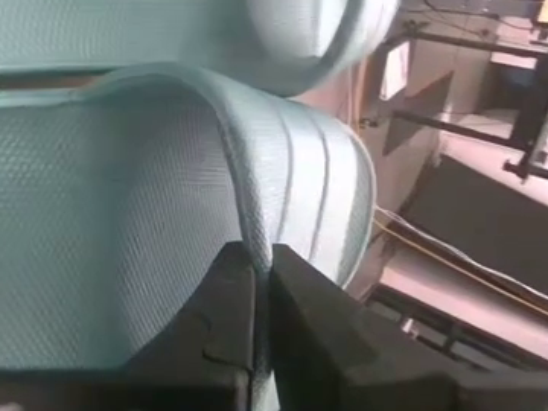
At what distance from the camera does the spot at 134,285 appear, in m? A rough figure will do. 0.14 metres
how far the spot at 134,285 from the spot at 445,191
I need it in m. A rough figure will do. 4.76 metres
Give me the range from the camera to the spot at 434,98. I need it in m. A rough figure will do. 4.05 metres
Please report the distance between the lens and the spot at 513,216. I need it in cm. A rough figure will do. 443 centimetres
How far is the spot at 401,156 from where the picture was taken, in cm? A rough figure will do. 397 centimetres
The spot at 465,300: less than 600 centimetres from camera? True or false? True
